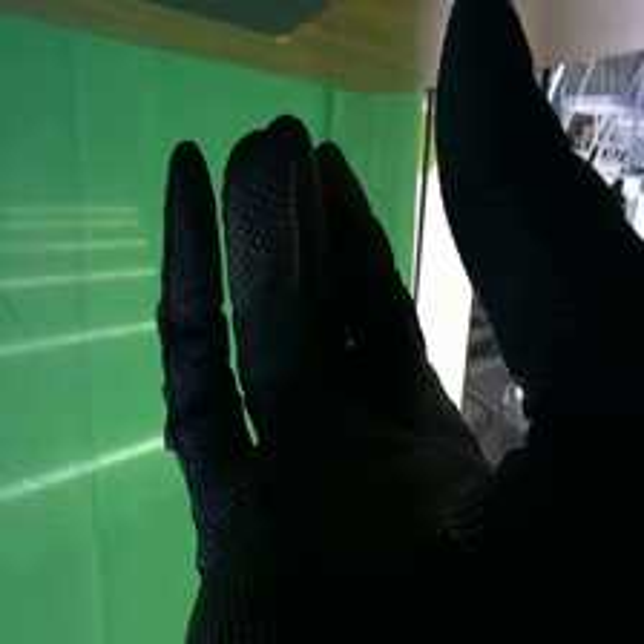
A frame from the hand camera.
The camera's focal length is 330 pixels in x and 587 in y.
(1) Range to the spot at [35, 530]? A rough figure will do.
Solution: about 68 cm
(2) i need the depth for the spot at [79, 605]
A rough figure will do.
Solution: about 73 cm
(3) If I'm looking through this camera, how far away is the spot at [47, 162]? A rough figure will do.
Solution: about 61 cm
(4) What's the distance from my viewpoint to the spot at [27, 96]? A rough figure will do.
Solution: about 58 cm
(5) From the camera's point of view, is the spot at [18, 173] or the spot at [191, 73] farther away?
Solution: the spot at [191, 73]
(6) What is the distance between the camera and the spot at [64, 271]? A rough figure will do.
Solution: about 64 cm
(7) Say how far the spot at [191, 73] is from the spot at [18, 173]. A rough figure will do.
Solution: about 33 cm
